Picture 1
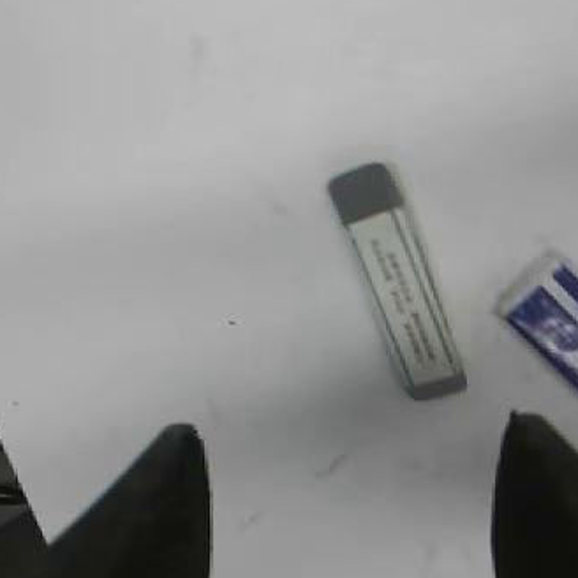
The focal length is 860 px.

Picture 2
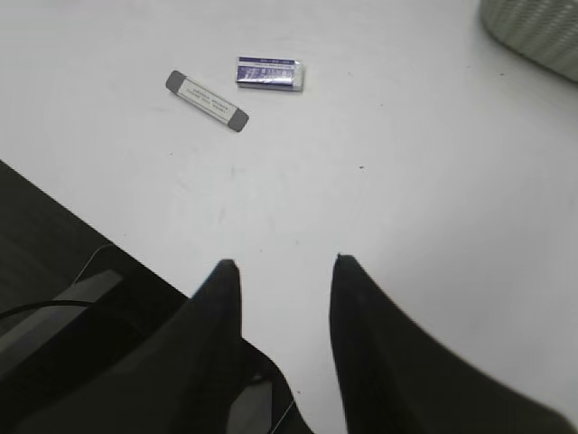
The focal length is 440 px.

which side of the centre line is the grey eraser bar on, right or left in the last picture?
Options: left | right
left
